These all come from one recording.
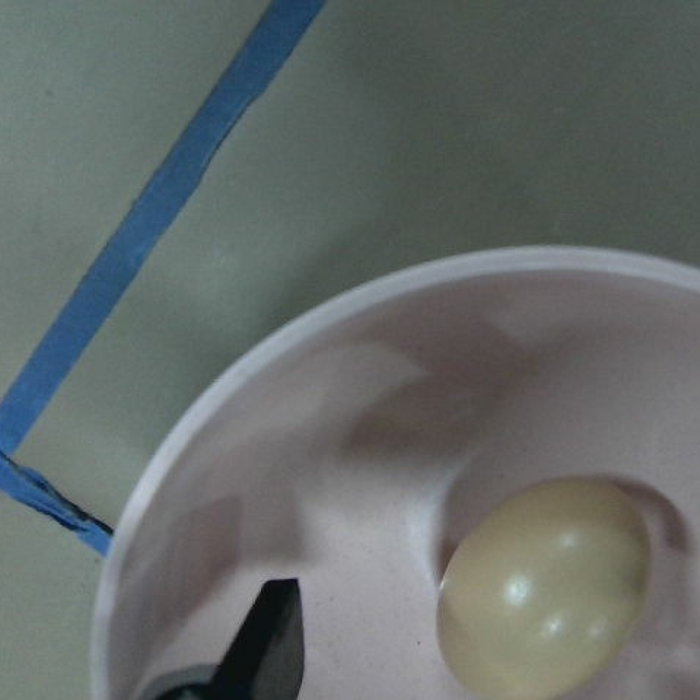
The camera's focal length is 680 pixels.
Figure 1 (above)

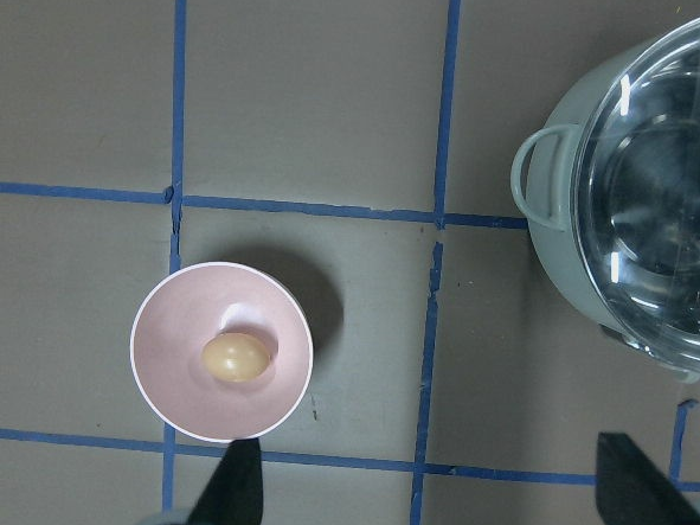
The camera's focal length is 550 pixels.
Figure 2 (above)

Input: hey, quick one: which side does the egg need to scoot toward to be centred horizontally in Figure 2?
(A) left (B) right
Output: B
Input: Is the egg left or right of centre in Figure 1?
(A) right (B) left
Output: A
